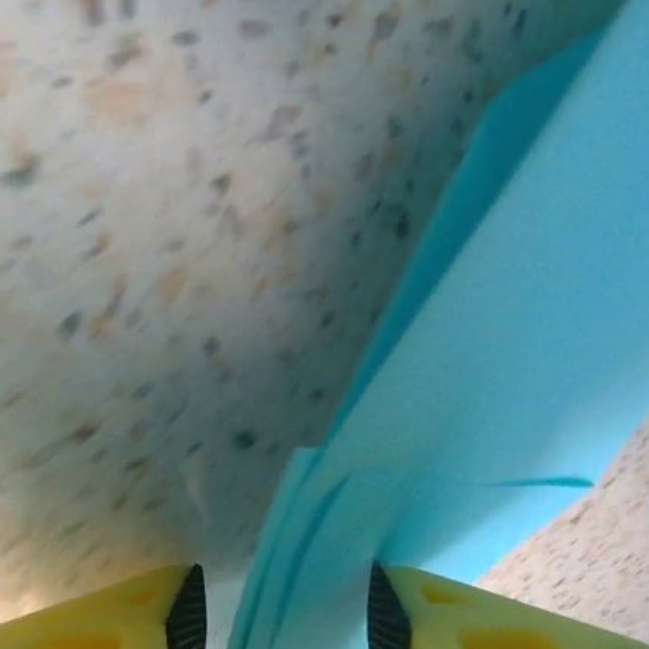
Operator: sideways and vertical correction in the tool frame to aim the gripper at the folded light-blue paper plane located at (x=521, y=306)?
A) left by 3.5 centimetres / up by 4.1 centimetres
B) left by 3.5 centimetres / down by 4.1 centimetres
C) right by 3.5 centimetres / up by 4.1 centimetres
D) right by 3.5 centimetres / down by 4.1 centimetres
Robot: C
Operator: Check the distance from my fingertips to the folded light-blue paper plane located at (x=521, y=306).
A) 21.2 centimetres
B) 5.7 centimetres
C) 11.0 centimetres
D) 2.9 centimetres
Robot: B
